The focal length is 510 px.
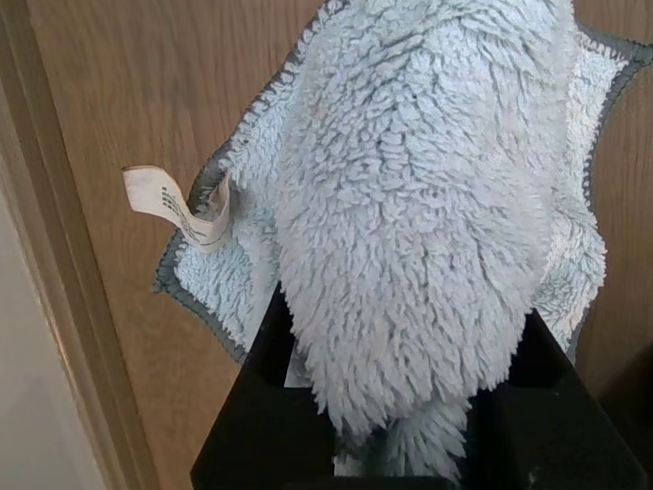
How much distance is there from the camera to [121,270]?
1.689 feet

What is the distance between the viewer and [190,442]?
60.0cm

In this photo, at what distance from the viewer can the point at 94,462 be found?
533 millimetres

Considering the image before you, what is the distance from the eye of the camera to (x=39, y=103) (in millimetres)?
434

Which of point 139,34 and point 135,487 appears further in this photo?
point 135,487

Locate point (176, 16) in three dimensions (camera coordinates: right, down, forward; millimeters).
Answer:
(-121, -184, 421)

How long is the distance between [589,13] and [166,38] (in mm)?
344

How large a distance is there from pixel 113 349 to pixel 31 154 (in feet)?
0.71

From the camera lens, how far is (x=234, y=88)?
0.44m

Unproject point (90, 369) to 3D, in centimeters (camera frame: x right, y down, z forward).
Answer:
(-22.7, 12.1, 49.8)

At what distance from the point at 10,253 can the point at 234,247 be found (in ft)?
1.15

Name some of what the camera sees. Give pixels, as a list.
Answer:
- cloth (409, 219)

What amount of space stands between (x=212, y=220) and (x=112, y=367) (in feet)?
1.48

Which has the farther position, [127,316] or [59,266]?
[127,316]

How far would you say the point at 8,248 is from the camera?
1.355ft

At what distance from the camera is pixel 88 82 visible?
1.456 ft

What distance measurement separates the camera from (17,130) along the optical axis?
15.99 inches

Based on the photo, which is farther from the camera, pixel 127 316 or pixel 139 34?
pixel 127 316
